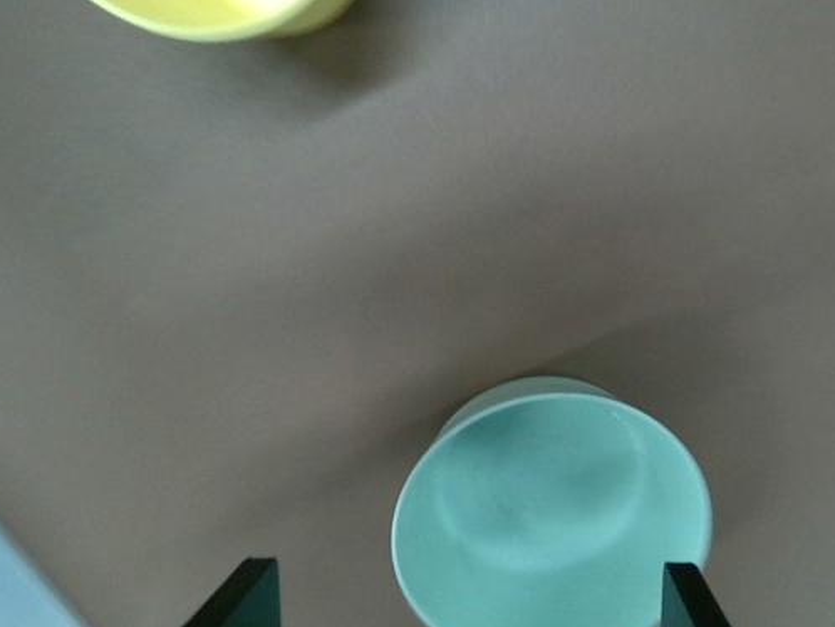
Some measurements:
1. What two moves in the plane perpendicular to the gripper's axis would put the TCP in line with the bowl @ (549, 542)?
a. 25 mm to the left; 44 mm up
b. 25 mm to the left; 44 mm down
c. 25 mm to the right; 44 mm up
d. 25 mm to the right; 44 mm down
d
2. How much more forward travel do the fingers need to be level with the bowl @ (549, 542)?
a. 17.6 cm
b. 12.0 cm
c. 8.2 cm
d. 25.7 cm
b
